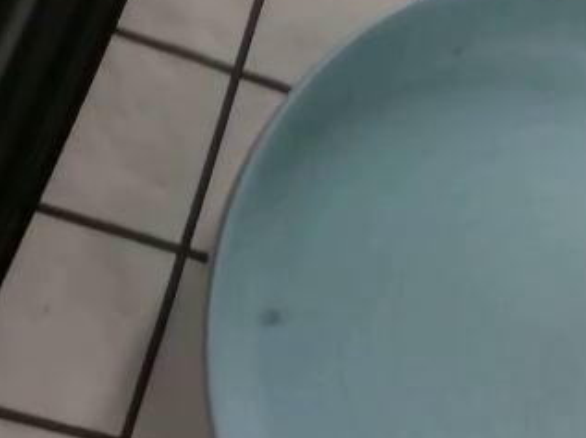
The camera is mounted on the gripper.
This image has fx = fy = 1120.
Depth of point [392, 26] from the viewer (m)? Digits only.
0.278
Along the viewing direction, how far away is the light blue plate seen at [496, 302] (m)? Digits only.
0.305
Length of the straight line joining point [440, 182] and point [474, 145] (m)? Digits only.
0.014
